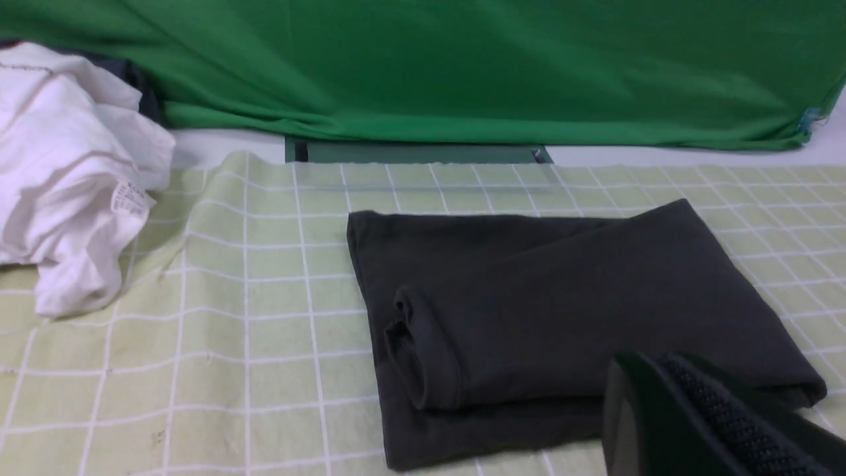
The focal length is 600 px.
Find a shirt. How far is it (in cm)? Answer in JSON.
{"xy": [562, 297], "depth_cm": 44.4}
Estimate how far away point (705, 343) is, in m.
0.445
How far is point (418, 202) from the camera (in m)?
0.590
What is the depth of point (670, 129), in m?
0.755
